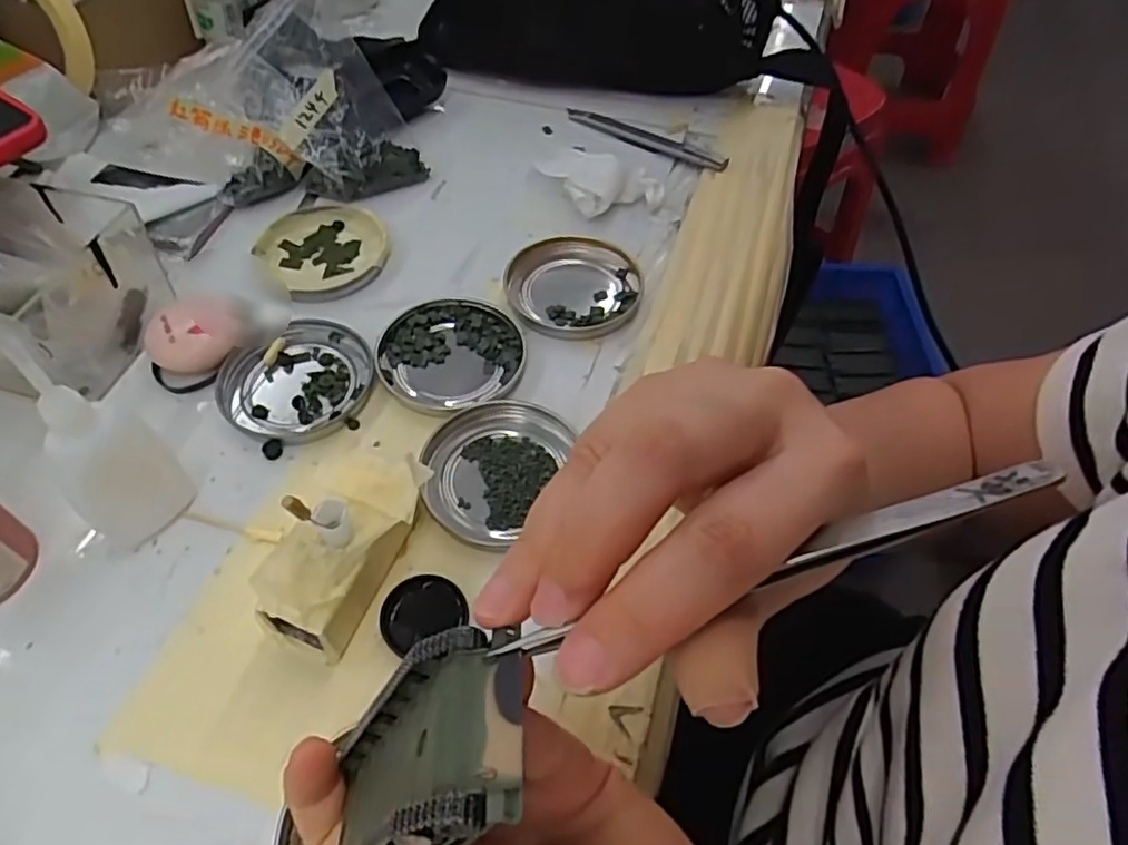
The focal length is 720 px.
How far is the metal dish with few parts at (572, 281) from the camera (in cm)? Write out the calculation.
Edge pixels: (502, 287), (642, 287)
Actual span ≈ 8.2 cm
Apparent span = 642 - 502 = 140 px
Distance = focal length × actual span / apparent span = 720 × 8.2 / 140 = 42.2 cm
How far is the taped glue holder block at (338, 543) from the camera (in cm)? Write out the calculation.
Edge pixels: (410, 454), (304, 649)
Actual span ≈ 9.2 cm
Apparent span = √((410 - 304)² + (649 - 454)²) = 222 px
Distance = focal length × actual span / apparent span = 720 × 9.2 / 222 = 29.8 cm
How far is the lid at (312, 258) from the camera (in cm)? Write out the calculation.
Edge pixels: (253, 255), (391, 242)
Actual span ≈ 8.5 cm
Apparent span = √((391 - 253)² + (255 - 242)²) = 139 px
Distance = focal length × actual span / apparent span = 720 × 8.5 / 139 = 44.0 cm
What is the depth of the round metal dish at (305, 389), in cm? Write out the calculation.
Edge pixels: (217, 381), (375, 381)
Actual span ≈ 8.4 cm
Apparent span = 375 - 217 = 158 px
Distance = focal length × actual span / apparent span = 720 × 8.4 / 158 = 38.3 cm
